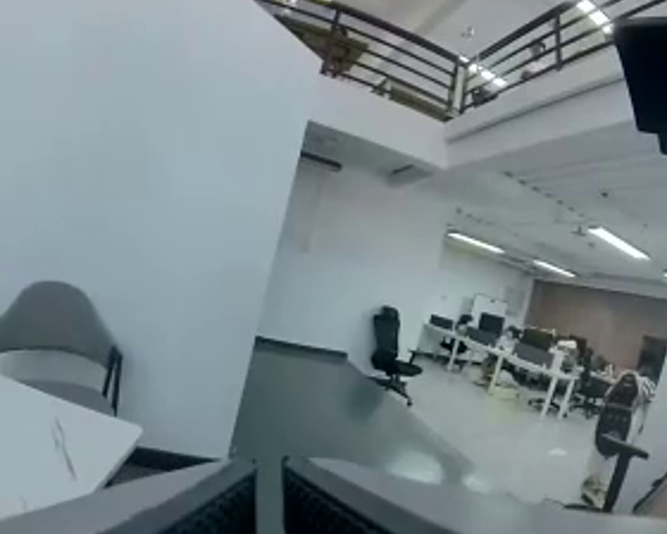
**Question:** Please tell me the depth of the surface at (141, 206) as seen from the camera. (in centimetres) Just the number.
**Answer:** 129.8

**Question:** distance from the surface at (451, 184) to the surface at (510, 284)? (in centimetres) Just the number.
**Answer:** 262.5

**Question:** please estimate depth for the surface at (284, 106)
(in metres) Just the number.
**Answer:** 1.492

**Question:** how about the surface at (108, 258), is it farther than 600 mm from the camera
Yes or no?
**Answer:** yes

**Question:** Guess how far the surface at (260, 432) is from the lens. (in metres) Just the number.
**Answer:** 2.078

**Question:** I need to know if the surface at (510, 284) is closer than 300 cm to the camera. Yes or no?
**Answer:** no

